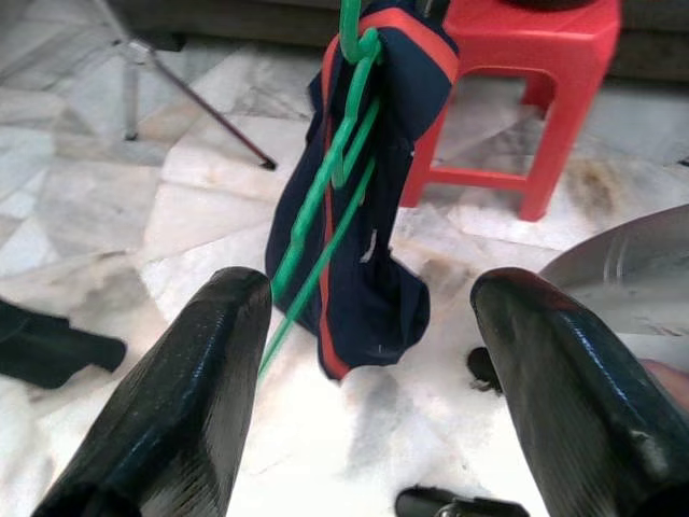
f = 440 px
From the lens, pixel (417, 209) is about 97.2 cm away.
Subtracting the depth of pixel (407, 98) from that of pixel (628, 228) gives 13.5 cm.
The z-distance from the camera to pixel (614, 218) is 90.8 cm.
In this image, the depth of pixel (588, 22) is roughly 58.9 cm.
